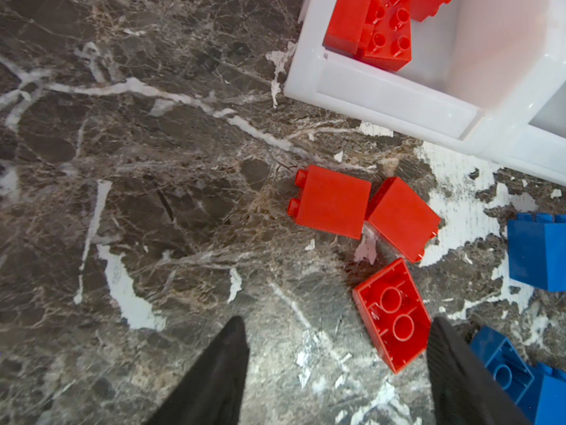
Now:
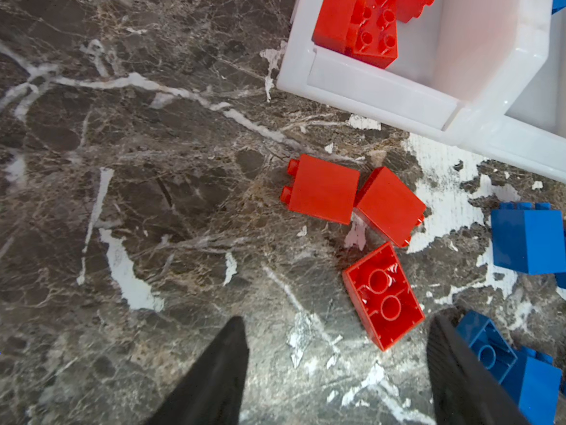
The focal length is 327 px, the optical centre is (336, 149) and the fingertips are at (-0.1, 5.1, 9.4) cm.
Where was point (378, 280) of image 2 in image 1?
[390, 299]
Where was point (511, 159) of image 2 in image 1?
[530, 169]
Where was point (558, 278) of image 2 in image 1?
out of view
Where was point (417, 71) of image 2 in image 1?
[432, 73]
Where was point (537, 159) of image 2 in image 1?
[558, 169]
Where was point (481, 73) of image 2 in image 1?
[504, 79]
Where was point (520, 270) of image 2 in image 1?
[538, 285]
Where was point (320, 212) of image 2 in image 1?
[330, 226]
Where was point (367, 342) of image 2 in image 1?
[377, 361]
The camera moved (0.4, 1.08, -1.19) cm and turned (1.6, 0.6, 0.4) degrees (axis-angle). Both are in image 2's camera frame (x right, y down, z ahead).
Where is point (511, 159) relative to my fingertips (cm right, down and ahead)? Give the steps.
Same point in image 1: (530, 169)
Lens distortion: small
Without the rotation = (530, 169) rotated by (-1.6, -0.6, -0.4) degrees = (526, 177)
Parallax in y = 177 - 159 = 18 px
Pixels from centre = 177 - 149 = 28 px
Depth = (focal length · move down - pixels from centre · move ahead) / parallax = (327 · 1.08 - 28 · (-1.19)) / 18 = (353.16 - (-33.32)) / 18 = 386.48 / 18 = 21.5 cm
Right of the camera = (x - centre x) · depth / focal length = (511 - 336) · 21.5 / 327 = 11.5 cm
Down from the camera = (y - centre y) · depth / focal length = (159 - 149) · 21.5 / 327 = 0.7 cm
Offset = (right, down, depth) - fingertips = (11.5, 0.7, 21.5) - (-0.1, 5.1, 9.4) = (11.6, -4.4, 12.1) cm
Would the fingertips close on that exact spot? no
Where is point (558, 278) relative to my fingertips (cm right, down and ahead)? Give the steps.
Same point in image 1: out of view, so can't triangulate
Depth ≈ 25.4 cm
Right of the camera ≈ 17.4 cm
Down from the camera ≈ 9.4 cm
Offset = (right, down, depth) - fingertips = (17.4, 9.4, 25.4) - (-0.1, 5.1, 9.4) = (17.5, 4.3, 16.0) cm
Would the fingertips close on that exact spot? no
